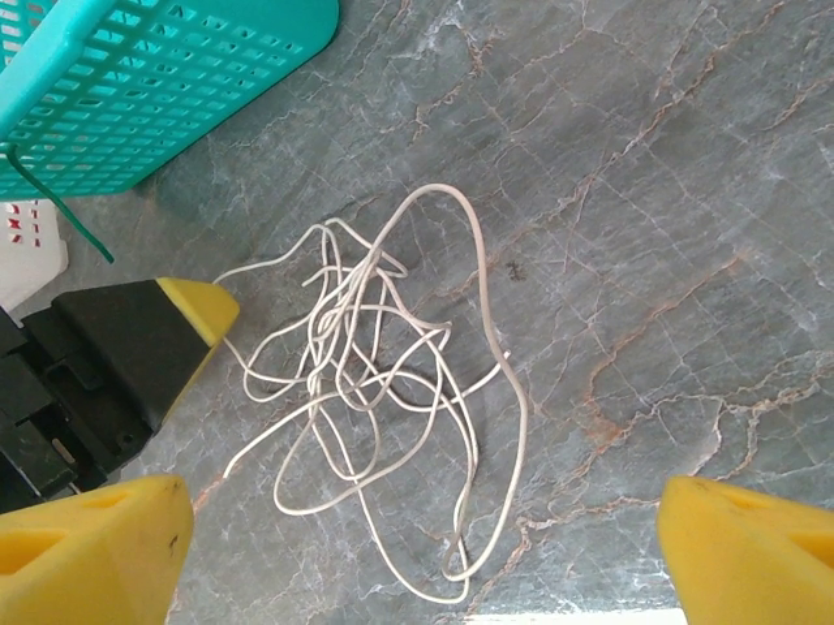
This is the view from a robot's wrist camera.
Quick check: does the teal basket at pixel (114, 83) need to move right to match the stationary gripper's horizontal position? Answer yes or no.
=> yes
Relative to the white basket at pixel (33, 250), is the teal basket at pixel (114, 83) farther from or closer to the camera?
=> closer
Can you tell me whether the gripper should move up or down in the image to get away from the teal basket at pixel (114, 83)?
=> down
